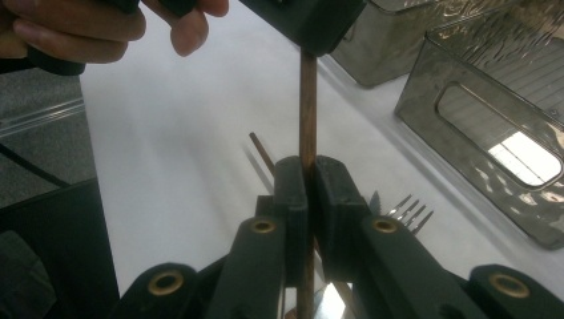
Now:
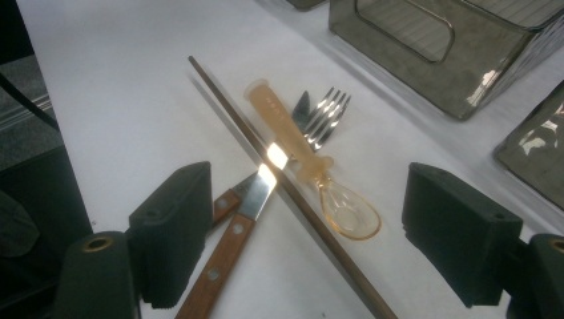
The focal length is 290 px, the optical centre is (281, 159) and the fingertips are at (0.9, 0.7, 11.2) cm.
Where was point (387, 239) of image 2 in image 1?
out of view
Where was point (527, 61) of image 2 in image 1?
out of view
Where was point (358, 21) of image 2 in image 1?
[435, 119]
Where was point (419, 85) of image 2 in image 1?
[498, 198]
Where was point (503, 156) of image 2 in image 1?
out of view
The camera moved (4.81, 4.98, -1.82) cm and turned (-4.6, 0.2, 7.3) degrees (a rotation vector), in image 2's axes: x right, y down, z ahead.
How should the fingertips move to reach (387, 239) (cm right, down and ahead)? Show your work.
Same point in image 1: out of view, so can't triangulate
Depth by eye ~ 17.0 cm
Right of the camera = (x - centre x) * depth / focal length = (387 - 281) * 17.0 / 290 = 6.2 cm
Down from the camera = (y - centre y) * depth / focal length = (239 - 159) * 17.0 / 290 = 4.7 cm
From the fingertips = (right, down, depth) - fingertips = (6.2, 4.7, 17.0) - (0.9, 0.7, 11.2) = (5.3, 4.0, 5.8) cm
Would closing now pinch that exact spot? no
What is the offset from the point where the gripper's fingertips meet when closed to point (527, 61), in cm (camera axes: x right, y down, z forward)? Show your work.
Same point in image 1: out of view, so can't triangulate
Depth by eye ~ 18.9 cm
Right of the camera ~ 16.2 cm
Down from the camera ~ -6.4 cm
From the fingertips = (right, down, depth) - fingertips = (16.2, -6.4, 18.9) - (0.9, 0.7, 11.2) = (15.3, -7.1, 7.7) cm
Would closing now pinch that exact spot? no
